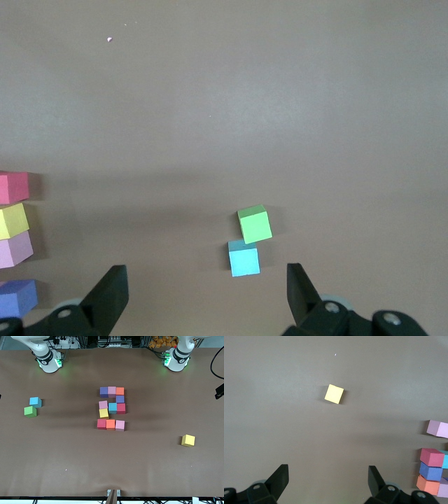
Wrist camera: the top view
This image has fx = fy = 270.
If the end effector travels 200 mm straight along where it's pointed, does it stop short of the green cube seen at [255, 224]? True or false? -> true
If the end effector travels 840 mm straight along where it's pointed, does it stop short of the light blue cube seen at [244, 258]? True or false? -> false
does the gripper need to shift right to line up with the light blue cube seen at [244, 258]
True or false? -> true
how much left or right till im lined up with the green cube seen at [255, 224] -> 3.0 in to the right or so.
